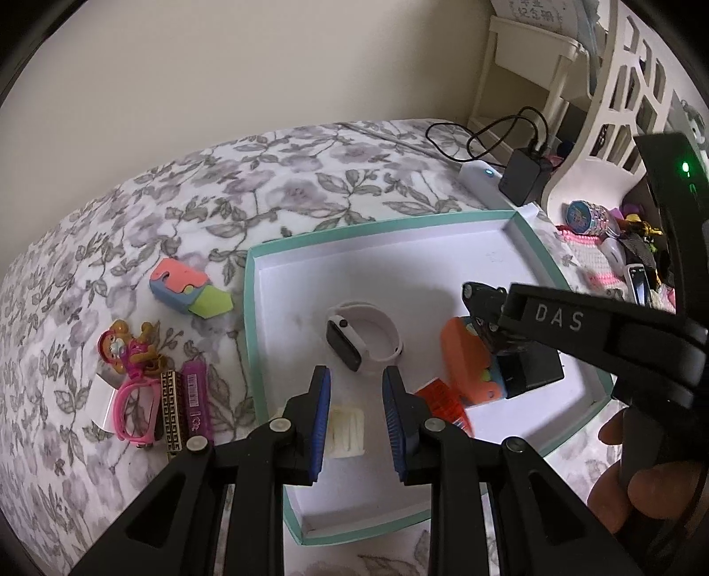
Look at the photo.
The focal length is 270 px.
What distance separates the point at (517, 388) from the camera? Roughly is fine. 17 centimeters or so.
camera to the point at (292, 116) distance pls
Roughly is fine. It's about 41 centimeters away.
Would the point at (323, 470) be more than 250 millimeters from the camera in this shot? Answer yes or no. No.
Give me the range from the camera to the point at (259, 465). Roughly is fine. Estimated at 6 centimeters.
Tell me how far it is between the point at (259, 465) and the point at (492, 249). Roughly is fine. My estimate is 29 centimeters.
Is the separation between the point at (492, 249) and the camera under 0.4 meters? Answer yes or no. Yes.
